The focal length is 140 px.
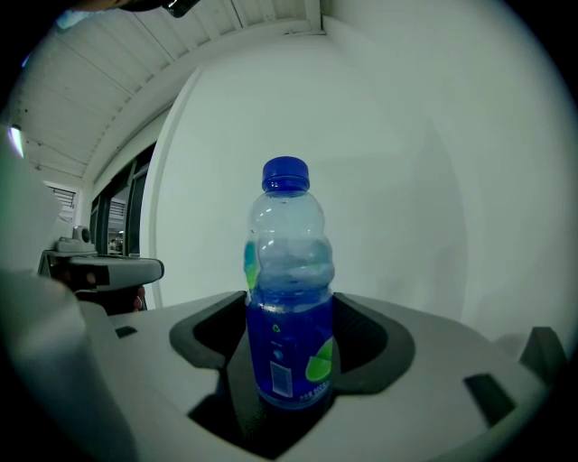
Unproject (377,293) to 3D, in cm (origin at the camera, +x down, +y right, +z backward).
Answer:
(15.2, 20.6, -26.9)

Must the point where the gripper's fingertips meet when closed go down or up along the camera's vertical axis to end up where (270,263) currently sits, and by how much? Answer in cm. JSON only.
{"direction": "up", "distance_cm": 3.2}

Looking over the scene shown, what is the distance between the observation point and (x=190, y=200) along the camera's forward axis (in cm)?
38.5

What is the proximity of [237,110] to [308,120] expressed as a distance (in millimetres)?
276

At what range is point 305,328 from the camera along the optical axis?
6.9 cm

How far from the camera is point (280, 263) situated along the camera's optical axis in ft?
0.25

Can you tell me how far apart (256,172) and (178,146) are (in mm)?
444

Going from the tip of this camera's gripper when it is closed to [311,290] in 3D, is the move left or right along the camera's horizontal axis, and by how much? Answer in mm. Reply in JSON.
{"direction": "right", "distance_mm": 20}

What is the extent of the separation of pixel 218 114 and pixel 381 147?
59.4 cm

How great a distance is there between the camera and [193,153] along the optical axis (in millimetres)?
406

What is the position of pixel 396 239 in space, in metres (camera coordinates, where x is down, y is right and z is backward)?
(0.025, 0.256, -0.273)

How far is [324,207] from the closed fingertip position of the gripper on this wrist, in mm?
244

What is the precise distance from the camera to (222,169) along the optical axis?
0.37 metres

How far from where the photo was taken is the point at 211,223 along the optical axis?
14.13 inches

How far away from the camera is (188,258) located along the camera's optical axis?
36.7 centimetres

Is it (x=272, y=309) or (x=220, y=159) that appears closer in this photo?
(x=272, y=309)

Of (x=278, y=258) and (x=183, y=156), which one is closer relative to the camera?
(x=278, y=258)

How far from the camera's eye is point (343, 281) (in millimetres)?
286

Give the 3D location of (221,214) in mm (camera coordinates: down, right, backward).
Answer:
(-41, -186, -355)

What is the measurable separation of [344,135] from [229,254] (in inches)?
17.57

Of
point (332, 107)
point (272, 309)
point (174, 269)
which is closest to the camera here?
point (272, 309)

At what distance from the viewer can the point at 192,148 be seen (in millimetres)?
411

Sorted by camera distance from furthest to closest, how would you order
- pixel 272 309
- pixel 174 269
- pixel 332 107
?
pixel 174 269, pixel 332 107, pixel 272 309

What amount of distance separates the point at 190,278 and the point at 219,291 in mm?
121

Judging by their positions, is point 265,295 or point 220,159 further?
point 220,159

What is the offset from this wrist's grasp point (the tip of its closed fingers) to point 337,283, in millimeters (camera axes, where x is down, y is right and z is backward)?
(72, 117, -181)

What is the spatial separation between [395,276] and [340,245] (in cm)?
15.8
